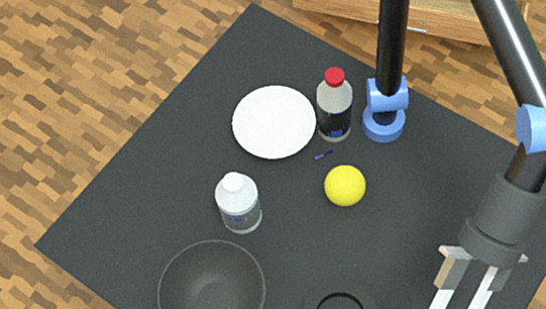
**Question:** Is the camera more than 200 cm away from the bottle at pixel 334,106? Write 1 for yes and 0 for no.
**Answer:** 0

**Question:** What's the depth to the ball at pixel 344,185, in cm?
**Answer:** 113.7 cm

**Question:** Please tell me the depth of the spot at 370,86 as seen from the camera. (in cm)
**Answer:** 114.1 cm

